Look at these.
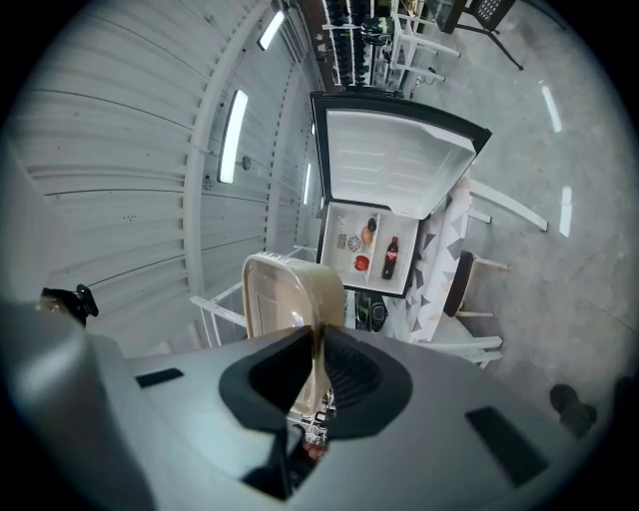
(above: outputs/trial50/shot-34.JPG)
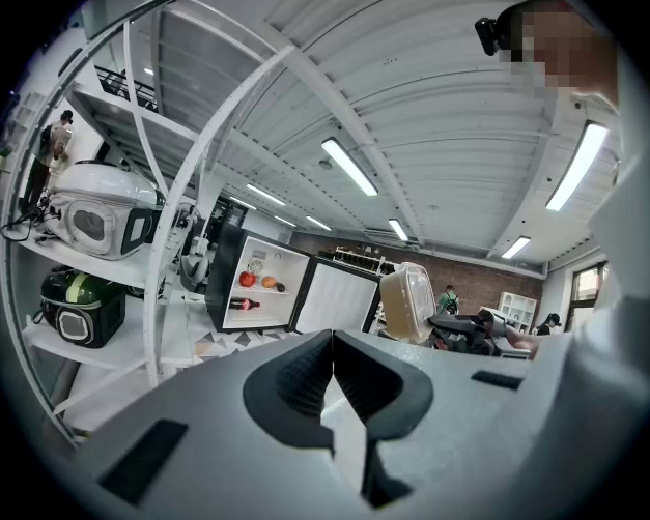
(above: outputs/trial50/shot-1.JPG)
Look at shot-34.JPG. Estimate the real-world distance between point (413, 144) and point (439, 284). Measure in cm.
approximately 48 centimetres
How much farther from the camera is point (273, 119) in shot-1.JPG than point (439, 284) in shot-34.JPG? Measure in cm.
124 centimetres
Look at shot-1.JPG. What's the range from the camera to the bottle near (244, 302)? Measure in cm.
approximately 80 centimetres
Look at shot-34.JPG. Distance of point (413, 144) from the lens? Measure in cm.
approximately 30 centimetres
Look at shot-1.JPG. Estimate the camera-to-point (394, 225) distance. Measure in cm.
approximately 327 centimetres
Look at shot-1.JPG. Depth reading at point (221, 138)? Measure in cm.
approximately 85 centimetres
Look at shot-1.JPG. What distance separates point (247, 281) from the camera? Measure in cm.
approximately 70 centimetres
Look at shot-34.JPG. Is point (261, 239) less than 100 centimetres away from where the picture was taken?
nope
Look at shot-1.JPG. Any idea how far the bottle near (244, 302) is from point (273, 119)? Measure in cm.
approximately 242 centimetres
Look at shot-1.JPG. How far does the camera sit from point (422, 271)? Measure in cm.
approximately 28 centimetres
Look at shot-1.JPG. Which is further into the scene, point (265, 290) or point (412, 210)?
point (412, 210)
